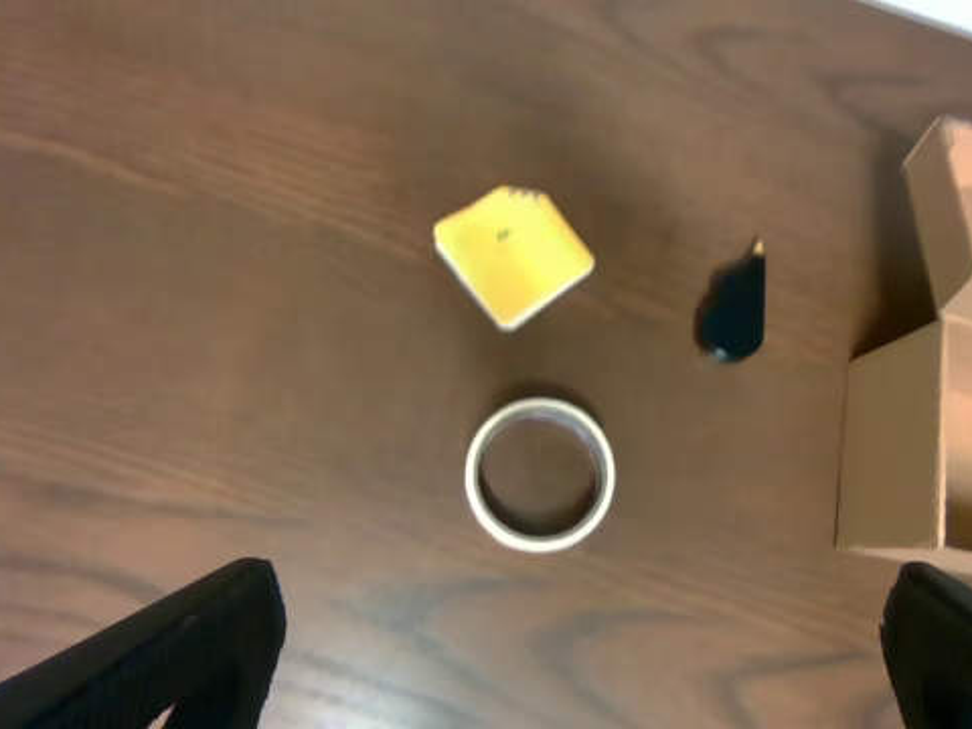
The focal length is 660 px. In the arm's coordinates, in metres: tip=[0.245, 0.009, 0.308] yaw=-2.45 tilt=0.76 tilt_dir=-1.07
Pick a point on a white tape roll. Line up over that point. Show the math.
White tape roll: pixel (539, 408)
Spot straight below the gripper: (476, 568)
Gap right in the picture ~ 0.032 m
Gap up in the picture ~ 0.097 m
Picture right, in the arm's axes = (cos(yaw), sin(yaw)) = (cos(-2.45), sin(-2.45)) = (-0.770, -0.638)
Picture up, in the arm's axes = (-sin(yaw), cos(yaw)) = (0.638, -0.770)
Move = gap right * picture right + gap up * picture up = 0.032 * (-0.770, -0.638) + 0.097 * (0.638, -0.770) = (0.037, -0.095) m
Target = tip + move = (0.245, 0.009) + (0.037, -0.095) = (0.282, -0.086) m
Length of the move = sqrt(0.037**2 + (-0.095)**2) = 0.102 m
Lined up to begin with (within 0.02 m)? 0.102 >= 0.02, so no
